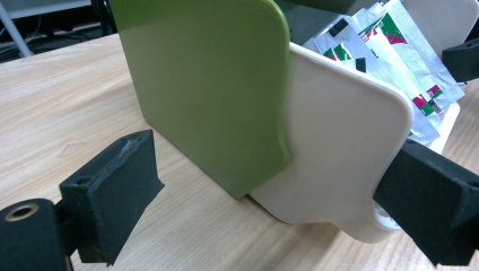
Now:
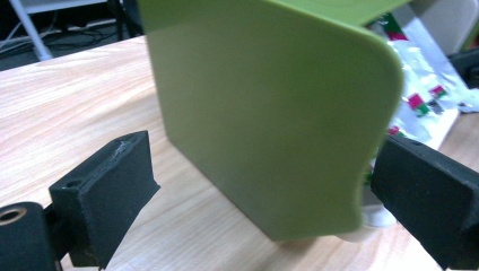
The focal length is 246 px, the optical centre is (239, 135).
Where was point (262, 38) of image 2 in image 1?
[198, 11]
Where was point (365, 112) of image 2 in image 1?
[270, 59]
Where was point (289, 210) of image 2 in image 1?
[241, 163]
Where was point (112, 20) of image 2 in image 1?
[98, 24]
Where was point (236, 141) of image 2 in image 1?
[195, 107]
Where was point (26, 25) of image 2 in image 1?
[10, 30]
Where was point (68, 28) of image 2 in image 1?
[54, 33]
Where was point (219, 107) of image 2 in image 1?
[179, 78]
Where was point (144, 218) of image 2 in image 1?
hidden
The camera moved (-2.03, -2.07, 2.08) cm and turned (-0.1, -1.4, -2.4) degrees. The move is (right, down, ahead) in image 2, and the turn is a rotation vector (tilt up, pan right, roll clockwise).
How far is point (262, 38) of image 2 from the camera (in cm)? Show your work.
Same point in image 1: (198, 11)
Lens distortion: small
Corrected for the turn = (198, 11) rotated by (0.1, 1.4, 2.4) degrees = (209, 9)
Disparity in x = 209 - 262 = -53 px
Pixels from centre = 209 - 239 = -30 px
Depth = (focal length × move right - pixels from centre × move ahead) / disparity = (246 × (-2.03) - (-30) × 2.08) / (-53) = (-499.38 - (-62.4)) / (-53) = -436.98 / (-53) = 8.2 cm
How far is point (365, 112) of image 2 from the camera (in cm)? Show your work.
Same point in image 1: (270, 59)
Lens distortion: small
Corrected for the turn = (270, 59) rotated by (0.1, 1.4, 2.4) degrees = (279, 60)
Disparity in x = 279 - 365 = -86 px
Pixels from centre = 279 - 239 = 40 px
Depth = (focal length × move right - pixels from centre × move ahead) / disparity = (246 × (-2.03) - 40 × 2.08) / (-86) = (-499.38 - 83.2) / (-86) = -582.58 / (-86) = 6.8 cm
